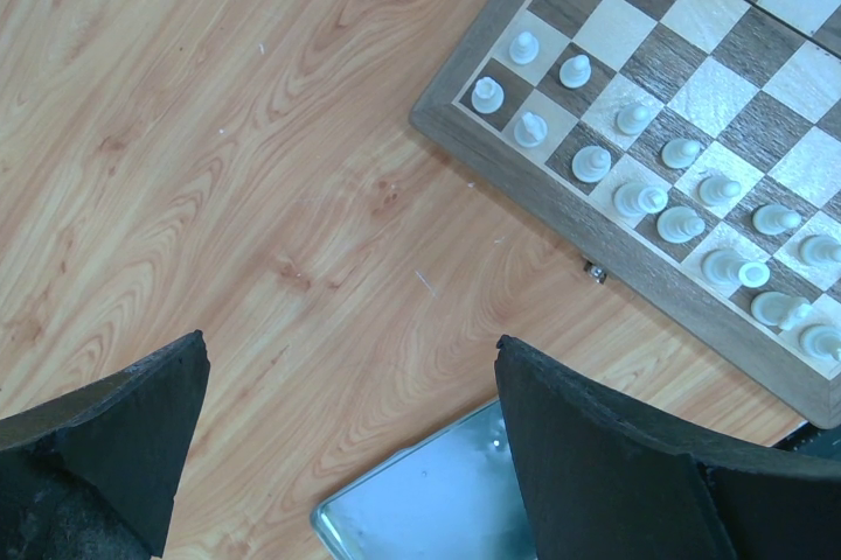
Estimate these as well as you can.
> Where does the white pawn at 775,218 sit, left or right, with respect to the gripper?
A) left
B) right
B)
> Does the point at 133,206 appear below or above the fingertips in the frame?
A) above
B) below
A)
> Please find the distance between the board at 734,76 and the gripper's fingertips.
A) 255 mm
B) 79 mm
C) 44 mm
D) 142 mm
A)
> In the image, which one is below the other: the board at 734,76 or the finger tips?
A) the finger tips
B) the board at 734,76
A)
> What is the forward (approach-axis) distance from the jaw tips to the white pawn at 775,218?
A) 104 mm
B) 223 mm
A)
